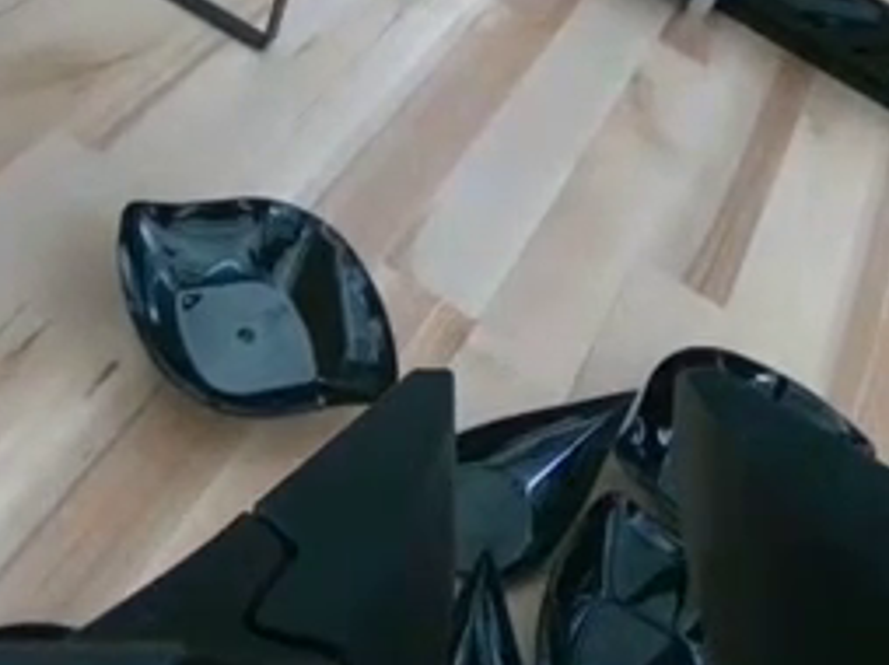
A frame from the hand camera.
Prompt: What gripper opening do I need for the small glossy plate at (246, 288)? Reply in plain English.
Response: Somewhere near 8.2 cm.

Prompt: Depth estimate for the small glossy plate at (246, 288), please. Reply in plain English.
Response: About 38.1 cm from the camera.

